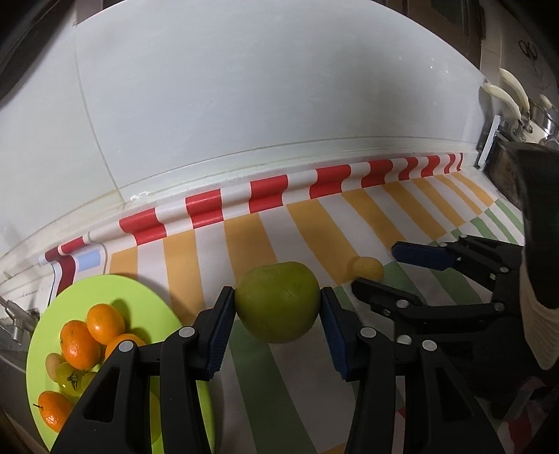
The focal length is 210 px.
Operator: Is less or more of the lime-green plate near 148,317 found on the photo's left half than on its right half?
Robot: More
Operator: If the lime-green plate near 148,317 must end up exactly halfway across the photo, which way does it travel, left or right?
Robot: Right
